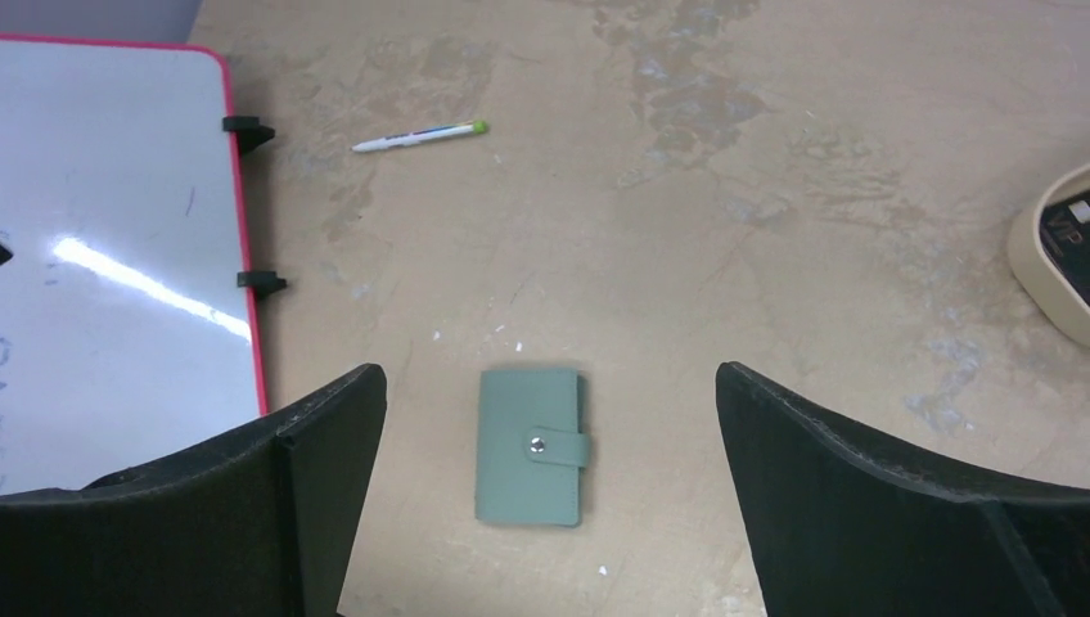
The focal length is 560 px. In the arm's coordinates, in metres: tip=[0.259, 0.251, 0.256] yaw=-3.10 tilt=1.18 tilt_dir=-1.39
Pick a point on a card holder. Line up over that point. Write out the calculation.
Card holder: pixel (531, 442)
Going straight down, the gripper lands at: (673, 427)
Offset right in the picture ≈ -0.094 m
Offset up in the picture ≈ -0.009 m
Picture right, in the arm's axes = (cos(yaw), sin(yaw)) = (cos(-3.10), sin(-3.10)) = (-0.999, -0.042)
Picture up, in the arm's axes = (-sin(yaw), cos(yaw)) = (0.042, -0.999)
Move = offset right · picture right + offset up · picture up = -0.094 · (-0.999, -0.042) + (-0.009) · (0.042, -0.999) = (0.094, 0.013) m
Target = tip + move = (0.259, 0.251) + (0.094, 0.013) = (0.353, 0.264) m
Length of the move = √(0.094² + 0.013²) = 0.095 m
Lined up before moving (within 0.02 m)? 0.095 ≥ 0.02, so no
